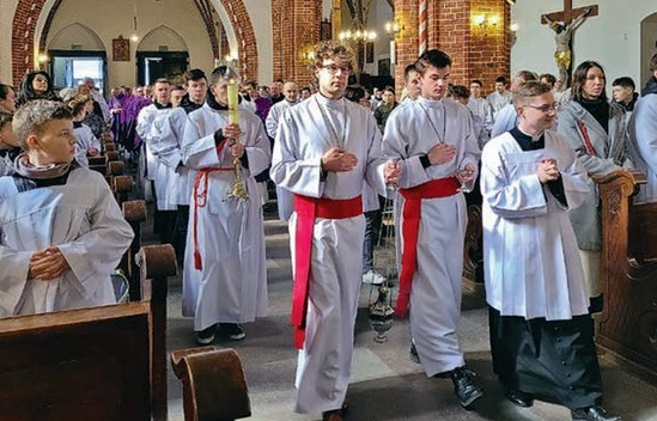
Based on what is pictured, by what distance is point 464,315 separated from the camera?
5.98 meters

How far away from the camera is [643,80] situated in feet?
59.2

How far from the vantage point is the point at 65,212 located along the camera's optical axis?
3.00m

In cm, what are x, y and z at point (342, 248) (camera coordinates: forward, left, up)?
(392, -8, -20)

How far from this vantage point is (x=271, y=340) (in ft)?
17.8

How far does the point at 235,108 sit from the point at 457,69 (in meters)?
6.71

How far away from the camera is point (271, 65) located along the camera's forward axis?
2039 cm

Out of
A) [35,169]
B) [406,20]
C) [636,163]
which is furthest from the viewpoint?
[406,20]

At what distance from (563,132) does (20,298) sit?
3921mm

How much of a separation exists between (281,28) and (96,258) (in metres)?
18.0

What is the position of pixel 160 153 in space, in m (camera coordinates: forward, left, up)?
(5.99, 1.35, 0.46)

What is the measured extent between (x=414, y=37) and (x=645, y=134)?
657cm

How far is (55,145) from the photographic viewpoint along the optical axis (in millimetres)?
2979

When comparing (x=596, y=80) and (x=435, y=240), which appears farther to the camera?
(x=596, y=80)

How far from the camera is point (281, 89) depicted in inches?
628

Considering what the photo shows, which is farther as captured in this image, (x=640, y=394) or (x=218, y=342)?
(x=218, y=342)

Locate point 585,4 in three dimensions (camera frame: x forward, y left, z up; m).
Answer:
(19.06, -6.51, 5.22)

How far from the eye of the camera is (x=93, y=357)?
7.43 ft

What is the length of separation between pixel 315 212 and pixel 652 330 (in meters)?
2.29

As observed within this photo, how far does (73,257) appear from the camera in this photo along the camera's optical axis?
2.95 metres

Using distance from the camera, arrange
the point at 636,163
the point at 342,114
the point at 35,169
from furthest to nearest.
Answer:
the point at 636,163
the point at 342,114
the point at 35,169

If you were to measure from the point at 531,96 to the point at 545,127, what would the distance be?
216 millimetres

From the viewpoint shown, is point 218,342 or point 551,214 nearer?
point 551,214
